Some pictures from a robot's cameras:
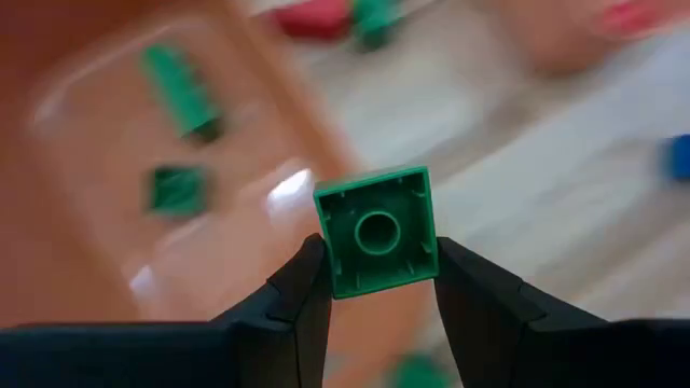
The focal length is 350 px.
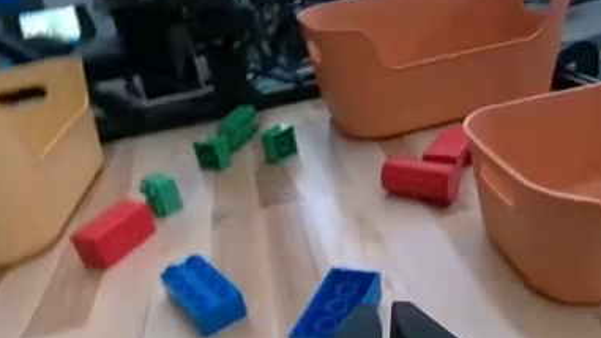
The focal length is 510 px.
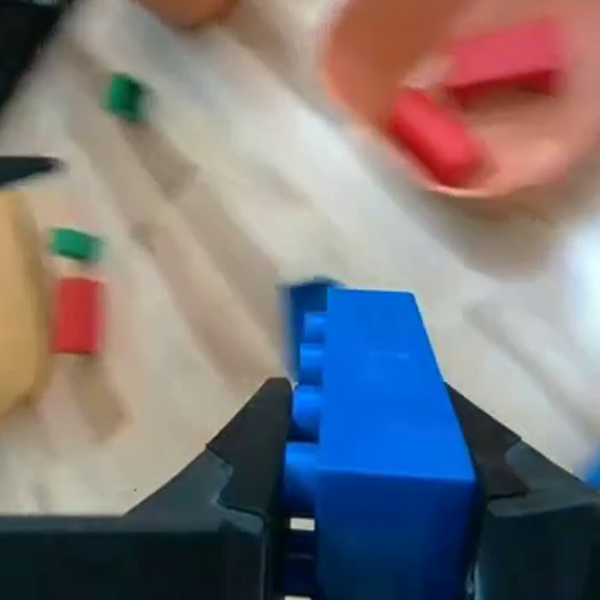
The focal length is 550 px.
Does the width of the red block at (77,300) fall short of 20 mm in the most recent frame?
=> nope
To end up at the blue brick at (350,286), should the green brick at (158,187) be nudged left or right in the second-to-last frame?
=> right
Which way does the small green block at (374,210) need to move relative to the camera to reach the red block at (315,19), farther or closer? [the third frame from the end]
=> farther
